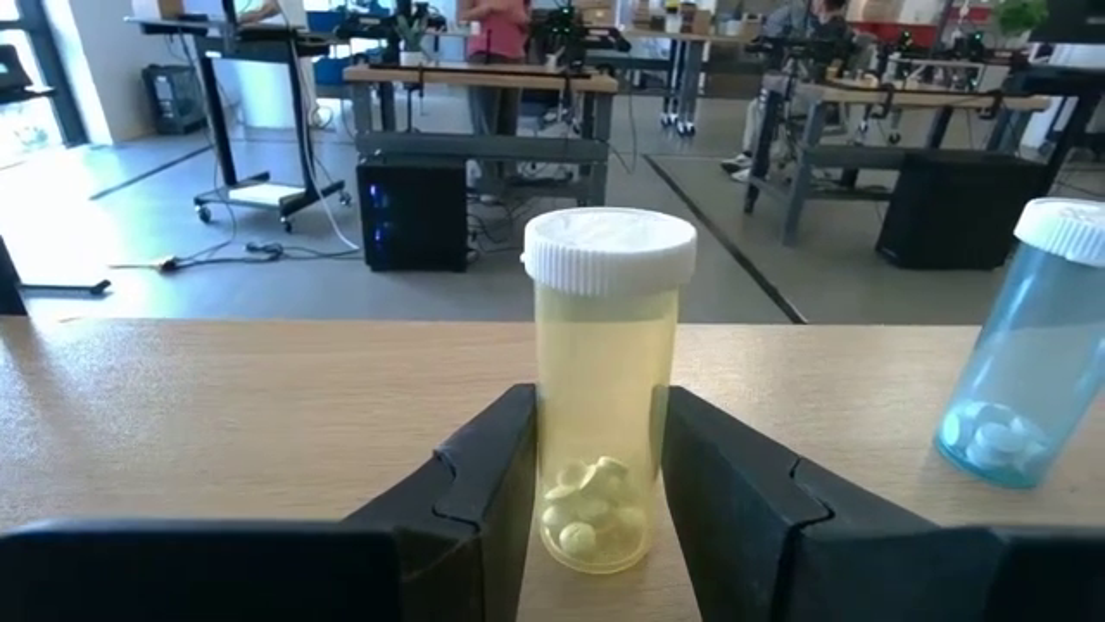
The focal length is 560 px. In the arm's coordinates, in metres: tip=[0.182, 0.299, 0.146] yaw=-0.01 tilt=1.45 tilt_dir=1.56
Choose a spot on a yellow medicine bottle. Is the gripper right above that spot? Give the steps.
Yellow medicine bottle: pixel (603, 346)
Spot straight below the gripper: (607, 413)
Gap right in the image ≈ -0.004 m
Gap up in the image ≈ -0.013 m (measured parallel to the ground, though from here the point appears above the landing spot)
Image right, in the arm's axes = (cos(yaw), sin(yaw)) = (cos(-0.01), sin(-0.01)) = (1.000, -0.010)
Image up, in the arm's axes = (-sin(yaw), cos(yaw)) = (0.010, 1.000)
Move = gap right × image right + gap up × image up = -0.004 × (1.000, -0.010) + (-0.013) × (0.010, 1.000) = (-0.004, -0.013) m
Goal = tip + move = (0.182, 0.299) + (-0.004, -0.013) = (0.178, 0.286) m
Distance to move = √((-0.004)² + (-0.013)²) = 0.014 m
Lined up (within 0.02 m)? 0.014 < 0.02, so yes
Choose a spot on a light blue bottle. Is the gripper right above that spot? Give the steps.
Light blue bottle: pixel (1022, 346)
Spot straight below the gripper: (607, 413)
Gap right in the image ≈ 0.090 m
Gap up in the image ≈ 0.015 m
Image right, in the arm's axes = (cos(yaw), sin(yaw)) = (cos(-0.01), sin(-0.01)) = (1.000, -0.010)
Image up, in the arm's axes = (-sin(yaw), cos(yaw)) = (0.010, 1.000)
Move = gap right × image right + gap up × image up = 0.090 × (1.000, -0.010) + 0.015 × (0.010, 1.000) = (0.090, 0.014) m
Goal = tip + move = (0.182, 0.299) + (0.090, 0.014) = (0.272, 0.313) m
Distance to move = √(0.090² + 0.014²) = 0.091 m
Lined up (within 0.02 m)? 0.091 ≥ 0.02, so no
